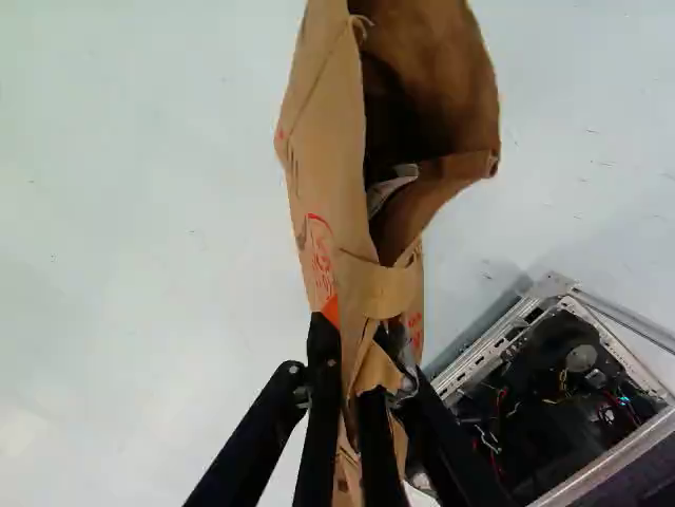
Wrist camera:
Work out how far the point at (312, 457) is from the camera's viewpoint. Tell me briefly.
Roughly 3.4 inches.
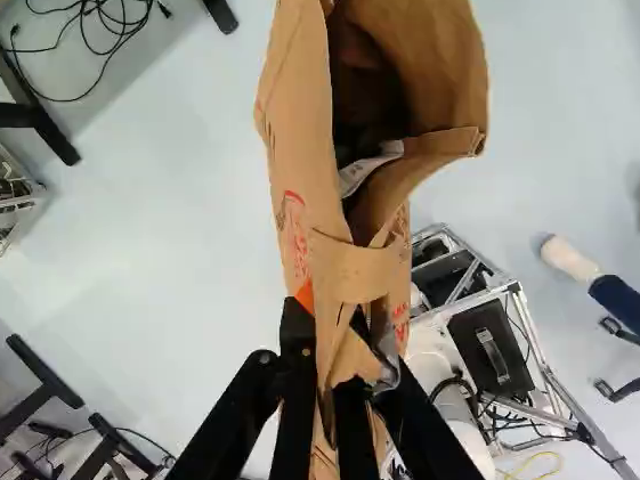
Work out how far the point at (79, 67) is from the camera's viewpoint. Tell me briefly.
Roughly 42.1 inches.
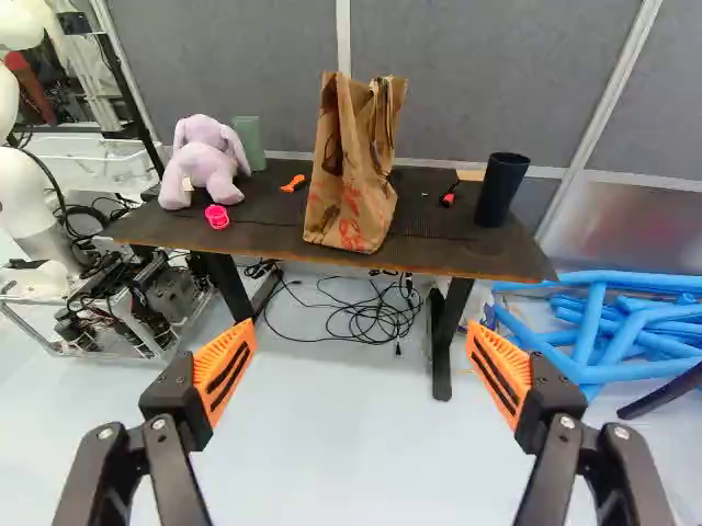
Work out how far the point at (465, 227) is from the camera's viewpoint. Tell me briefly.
Roughly 27.3 inches.
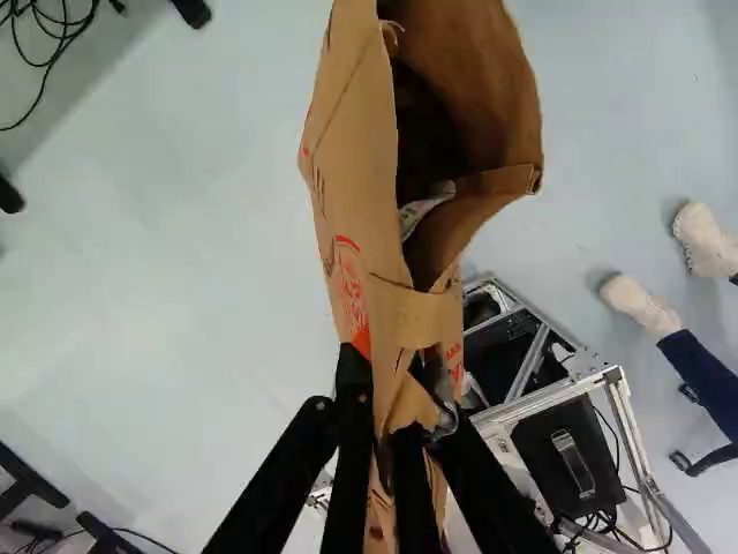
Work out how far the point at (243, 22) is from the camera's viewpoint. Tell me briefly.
Roughly 28.0 inches.
